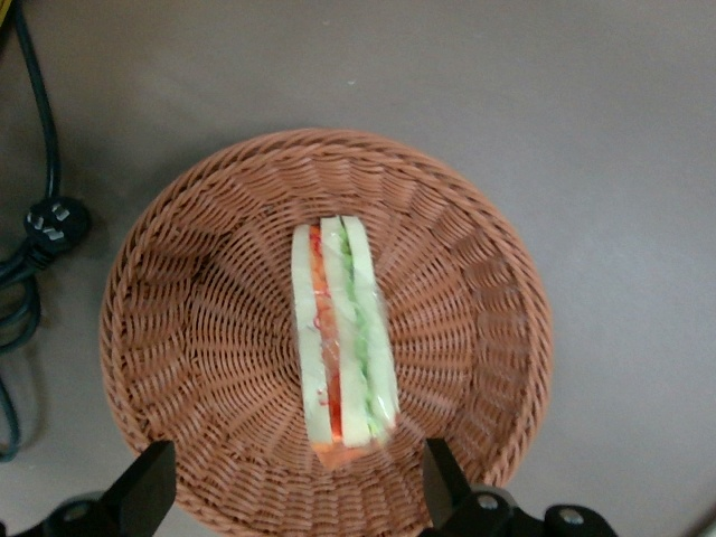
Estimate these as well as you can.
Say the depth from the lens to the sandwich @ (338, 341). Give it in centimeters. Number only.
23.6

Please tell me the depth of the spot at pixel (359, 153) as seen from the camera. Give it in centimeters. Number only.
25.7

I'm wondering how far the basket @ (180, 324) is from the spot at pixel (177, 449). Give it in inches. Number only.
3.5

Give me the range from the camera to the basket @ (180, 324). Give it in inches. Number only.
12.6

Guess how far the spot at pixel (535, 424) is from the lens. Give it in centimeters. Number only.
28.1

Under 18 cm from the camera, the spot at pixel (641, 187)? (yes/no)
no

